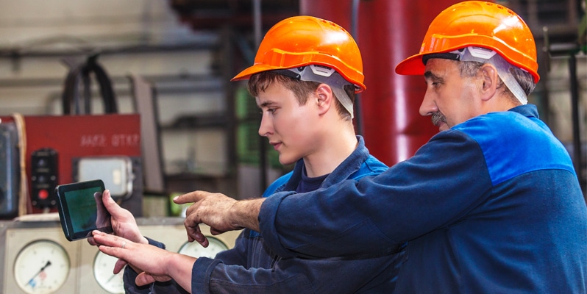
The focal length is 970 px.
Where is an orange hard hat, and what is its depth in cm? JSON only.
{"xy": [308, 49], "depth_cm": 204.1}
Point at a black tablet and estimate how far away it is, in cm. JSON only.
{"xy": [82, 209], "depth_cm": 213.6}
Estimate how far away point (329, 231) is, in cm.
177.6
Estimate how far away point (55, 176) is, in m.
3.123
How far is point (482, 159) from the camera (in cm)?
173.6
